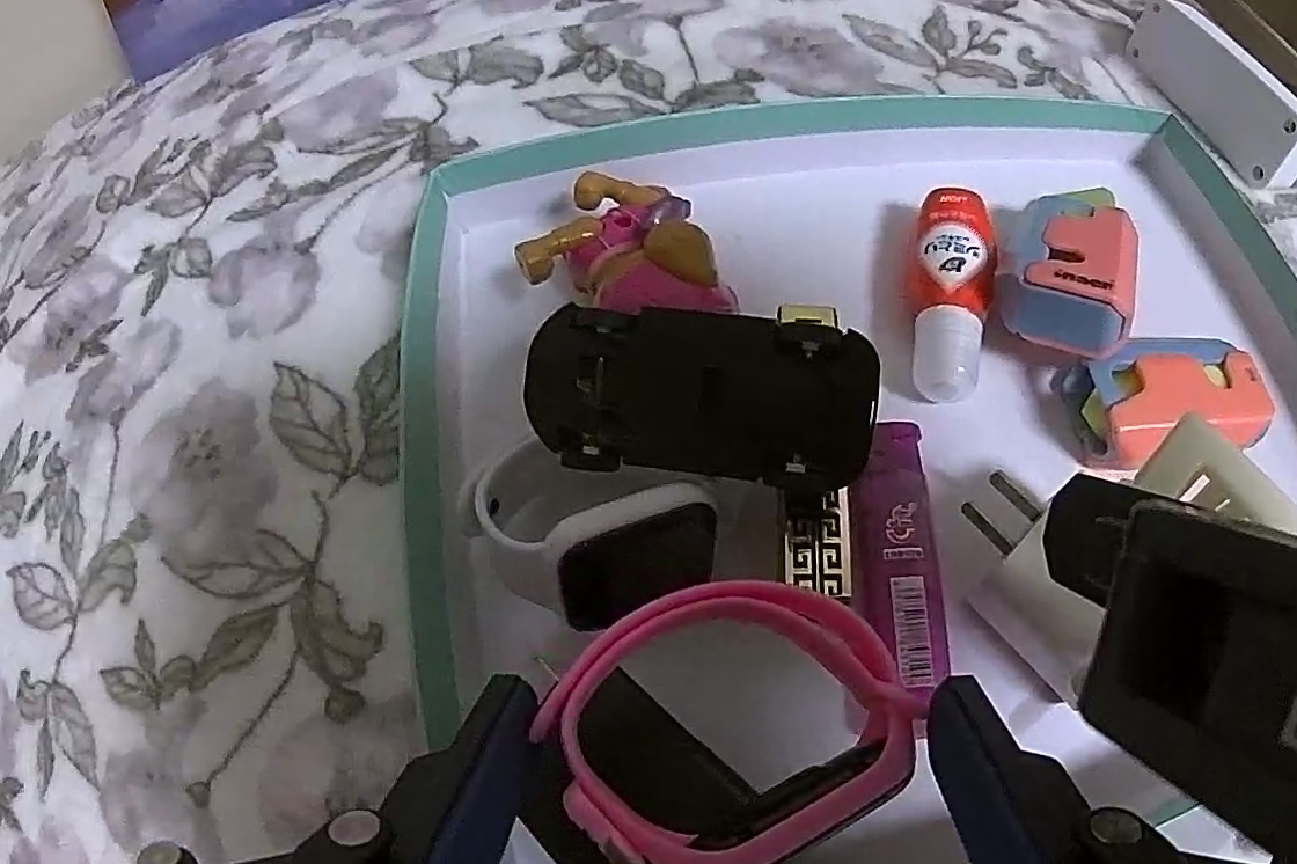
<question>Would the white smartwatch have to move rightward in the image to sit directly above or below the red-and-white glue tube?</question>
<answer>yes</answer>
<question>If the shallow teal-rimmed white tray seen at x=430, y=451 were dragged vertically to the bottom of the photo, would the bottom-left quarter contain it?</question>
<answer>yes</answer>
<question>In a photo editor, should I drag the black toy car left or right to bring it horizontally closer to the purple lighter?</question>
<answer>right</answer>
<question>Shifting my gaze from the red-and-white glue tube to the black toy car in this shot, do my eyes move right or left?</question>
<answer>left</answer>
